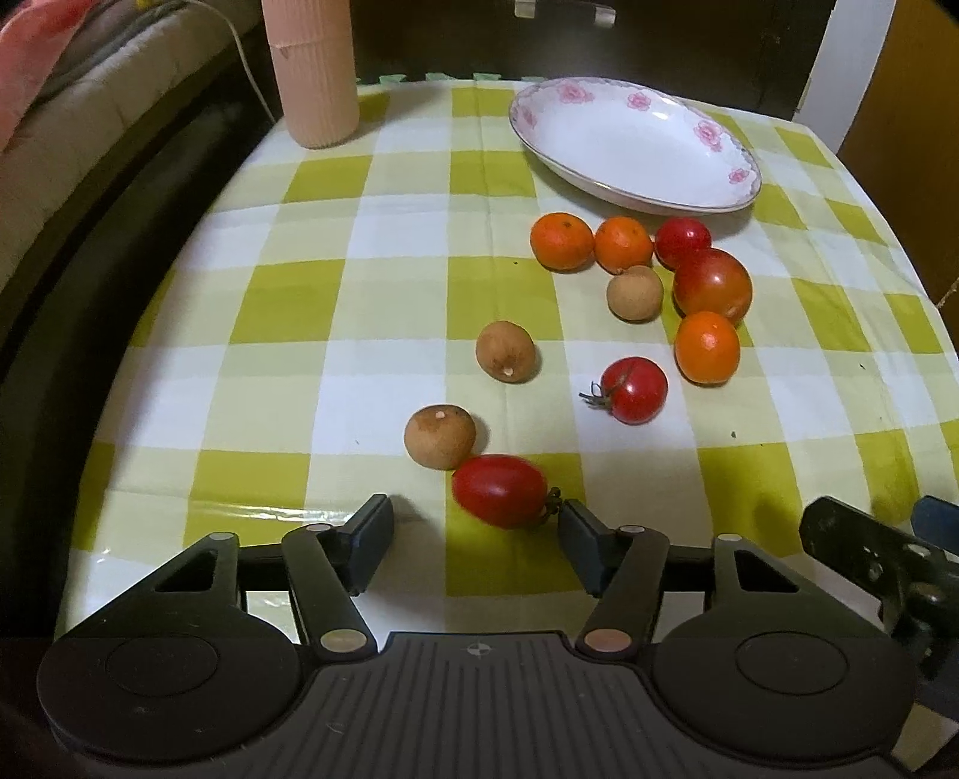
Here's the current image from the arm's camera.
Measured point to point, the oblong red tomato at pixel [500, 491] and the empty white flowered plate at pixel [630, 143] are 11.2 inches apart.
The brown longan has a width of 1.0 inches.
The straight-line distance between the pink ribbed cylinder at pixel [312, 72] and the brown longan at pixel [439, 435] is 10.2 inches.
